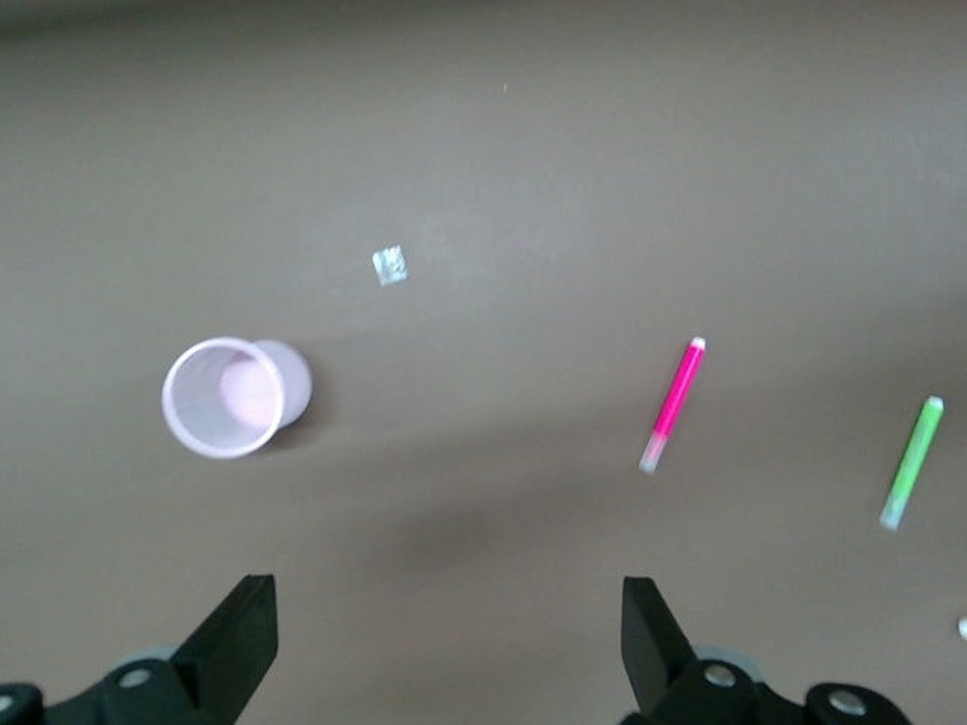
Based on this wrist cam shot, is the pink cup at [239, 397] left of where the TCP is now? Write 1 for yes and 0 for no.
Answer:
1
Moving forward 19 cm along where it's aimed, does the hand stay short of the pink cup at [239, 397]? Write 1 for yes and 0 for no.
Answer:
1
